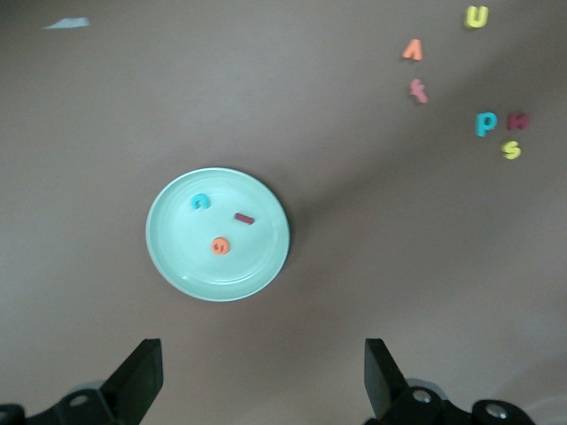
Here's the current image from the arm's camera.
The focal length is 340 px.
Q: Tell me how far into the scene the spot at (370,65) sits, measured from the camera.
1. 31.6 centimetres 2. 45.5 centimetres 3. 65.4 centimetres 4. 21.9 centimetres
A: 2
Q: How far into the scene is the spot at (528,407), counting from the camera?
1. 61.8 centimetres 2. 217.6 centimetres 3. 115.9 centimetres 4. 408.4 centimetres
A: 1
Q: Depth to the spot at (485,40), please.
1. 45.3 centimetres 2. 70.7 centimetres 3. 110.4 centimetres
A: 1
